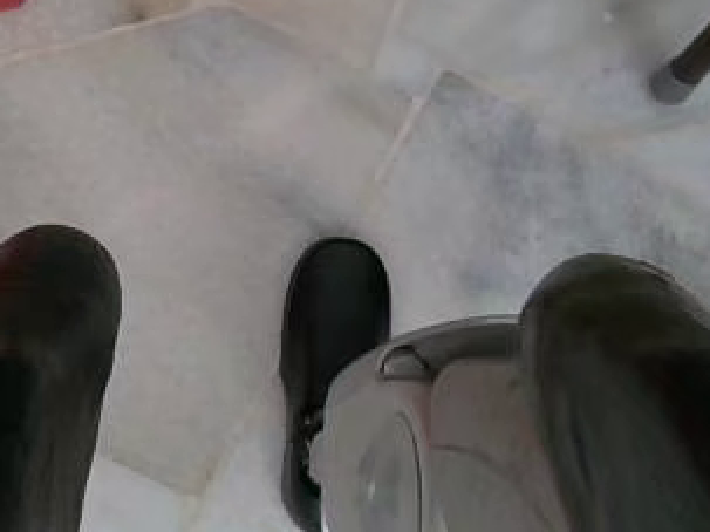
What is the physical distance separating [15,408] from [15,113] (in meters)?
0.604

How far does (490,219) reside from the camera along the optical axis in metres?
0.665

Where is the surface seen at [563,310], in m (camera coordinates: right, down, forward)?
(0.020, 0.004, 0.097)

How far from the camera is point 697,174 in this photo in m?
0.681

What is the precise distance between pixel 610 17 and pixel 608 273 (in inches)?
23.84

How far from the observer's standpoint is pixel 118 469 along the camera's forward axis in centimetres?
64.3

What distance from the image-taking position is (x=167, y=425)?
645 mm

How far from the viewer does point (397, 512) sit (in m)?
0.318

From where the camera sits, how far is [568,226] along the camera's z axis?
67.2 cm

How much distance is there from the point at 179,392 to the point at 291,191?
0.517 ft

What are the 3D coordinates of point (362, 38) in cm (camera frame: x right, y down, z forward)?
(0.4, -15.4, 64.9)

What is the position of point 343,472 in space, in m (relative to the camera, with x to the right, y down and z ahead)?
(-0.006, 0.085, 0.397)

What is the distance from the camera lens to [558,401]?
9.4 centimetres

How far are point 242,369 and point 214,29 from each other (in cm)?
23.2

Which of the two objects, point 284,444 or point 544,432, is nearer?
point 544,432

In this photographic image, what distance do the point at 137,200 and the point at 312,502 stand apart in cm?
23.6

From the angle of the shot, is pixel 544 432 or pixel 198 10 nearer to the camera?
pixel 544 432

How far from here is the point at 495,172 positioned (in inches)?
26.14

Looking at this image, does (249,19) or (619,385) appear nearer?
(619,385)

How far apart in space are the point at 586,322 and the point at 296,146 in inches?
22.28

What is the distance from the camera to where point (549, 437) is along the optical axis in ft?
0.323
